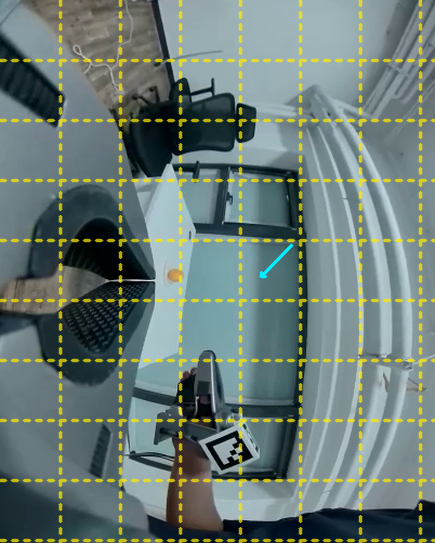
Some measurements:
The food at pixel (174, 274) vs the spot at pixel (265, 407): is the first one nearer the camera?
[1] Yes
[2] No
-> 1
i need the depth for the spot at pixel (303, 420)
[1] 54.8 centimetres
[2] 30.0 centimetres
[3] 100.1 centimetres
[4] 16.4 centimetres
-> 3
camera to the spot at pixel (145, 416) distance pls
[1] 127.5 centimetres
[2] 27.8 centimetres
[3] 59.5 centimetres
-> 1
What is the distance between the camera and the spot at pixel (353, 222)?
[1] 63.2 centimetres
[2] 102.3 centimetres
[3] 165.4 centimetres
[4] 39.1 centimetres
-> 2
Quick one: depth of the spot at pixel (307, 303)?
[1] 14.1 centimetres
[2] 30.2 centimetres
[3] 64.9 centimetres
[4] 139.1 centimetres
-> 4
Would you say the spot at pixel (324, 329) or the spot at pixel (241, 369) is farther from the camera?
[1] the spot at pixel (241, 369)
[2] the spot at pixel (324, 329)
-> 1
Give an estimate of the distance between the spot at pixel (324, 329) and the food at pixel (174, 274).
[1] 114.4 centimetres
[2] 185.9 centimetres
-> 1
